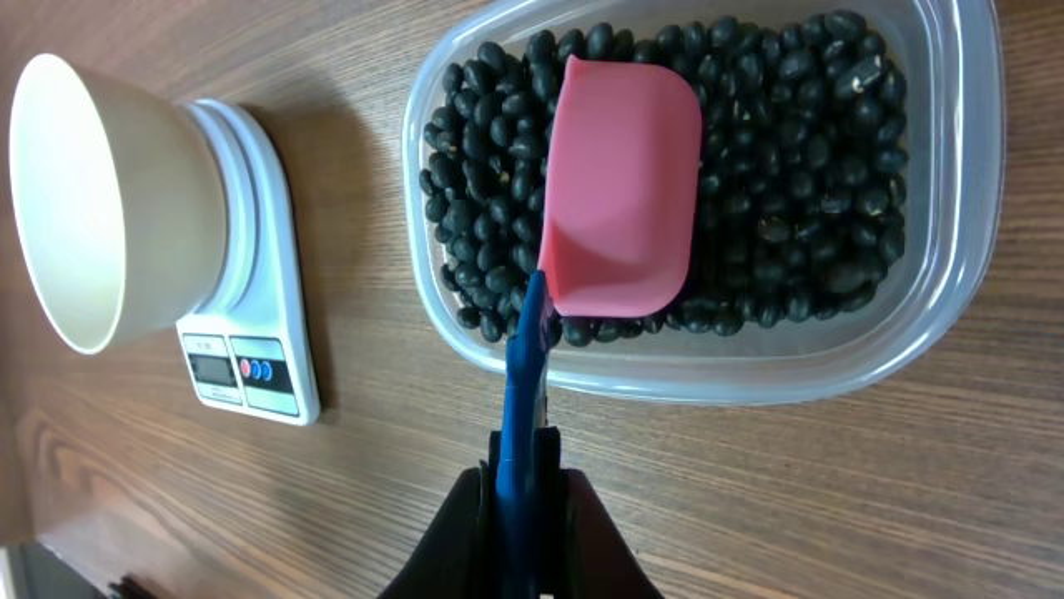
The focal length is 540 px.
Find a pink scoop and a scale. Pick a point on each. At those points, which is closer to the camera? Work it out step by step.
Pink scoop: pixel (625, 138), depth ≈ 13.4 cm
Scale: pixel (241, 333), depth ≈ 36.8 cm
Comparison: 13.4 < 36.8
Answer: pink scoop
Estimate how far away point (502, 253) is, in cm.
17.5
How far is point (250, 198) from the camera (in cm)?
32.4
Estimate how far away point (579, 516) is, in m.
0.073
